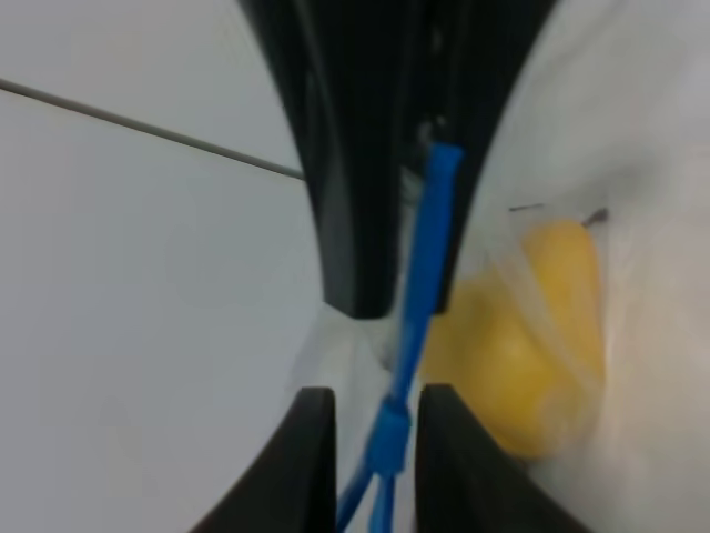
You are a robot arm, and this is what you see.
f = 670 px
Which is nearest the camera out of pixel (482, 18) and pixel (590, 42)?
Answer:
pixel (482, 18)
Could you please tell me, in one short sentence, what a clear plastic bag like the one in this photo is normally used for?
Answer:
It is normally used for holding and carrying things such as food.
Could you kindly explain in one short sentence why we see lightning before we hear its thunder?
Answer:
Light travels much faster than sound, so the flash reaches us first.
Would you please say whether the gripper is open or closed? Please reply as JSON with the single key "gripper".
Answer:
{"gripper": "open"}
Range to the strip at (416, 321)? No need to be exact. Write numbers in words.
Answer:
twelve centimetres
How much distance separates the camera from the pear at (521, 356)? No need to be exact. Write numbers in words.
Answer:
twenty-seven centimetres
Tell me how far into the scene pixel (676, 76) sits, measured from the camera. No need to be exact. Write numbers in words.
Answer:
twenty-nine centimetres
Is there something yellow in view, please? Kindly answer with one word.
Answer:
Yes
